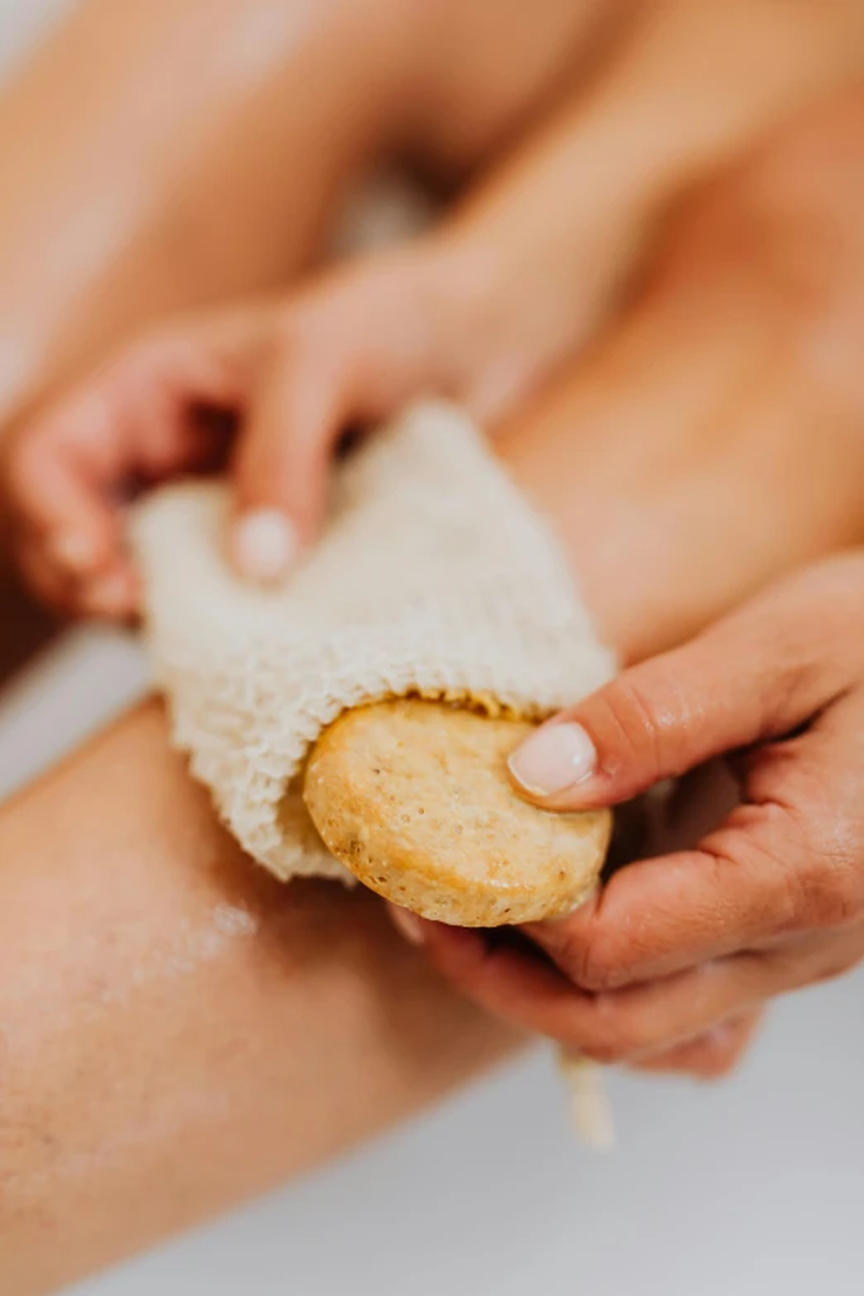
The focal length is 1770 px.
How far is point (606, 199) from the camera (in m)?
0.459
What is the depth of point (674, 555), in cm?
37.8
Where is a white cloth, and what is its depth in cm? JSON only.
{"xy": [356, 619], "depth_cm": 33.9}
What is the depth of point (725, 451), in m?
0.390
